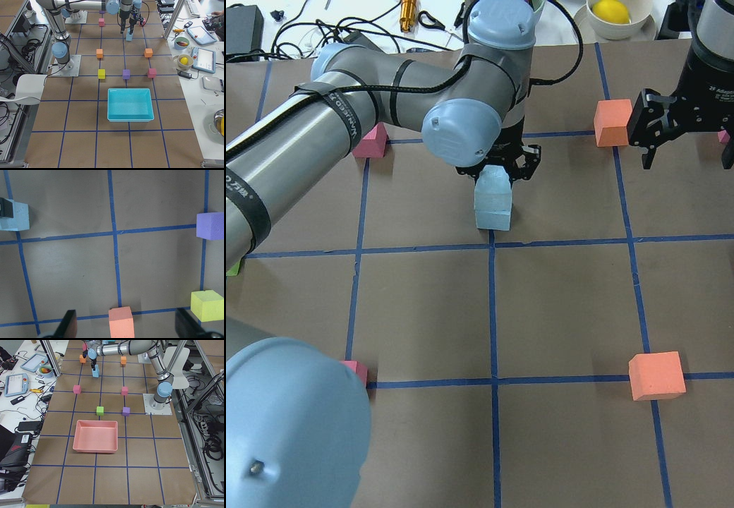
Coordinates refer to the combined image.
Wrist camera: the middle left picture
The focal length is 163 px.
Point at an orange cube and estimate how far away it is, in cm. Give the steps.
Location: (121, 320)
Edges: (109, 324), (133, 321)
Size in pixels = √((133 - 109)² + (324 - 321)²) = 24 px
True size ≈ 6.1 cm
Depth = focal length · true size / size in pixels = 163 · 6.1 / 24 = 41.4 cm
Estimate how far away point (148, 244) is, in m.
0.43
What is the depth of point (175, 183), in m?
0.39
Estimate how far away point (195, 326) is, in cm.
11.3
